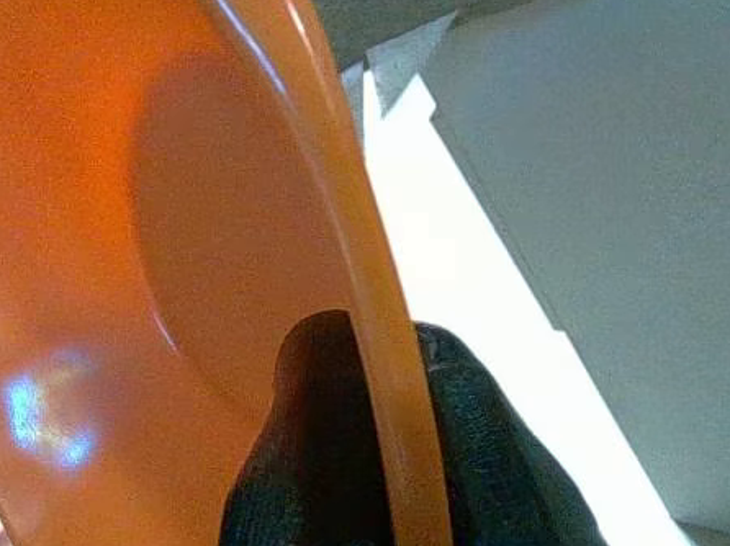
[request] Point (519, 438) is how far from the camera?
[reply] 6.5 centimeters from the camera.
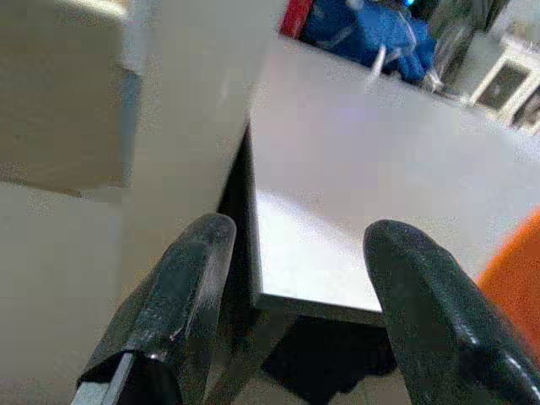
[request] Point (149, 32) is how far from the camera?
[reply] 25.6 centimeters from the camera.
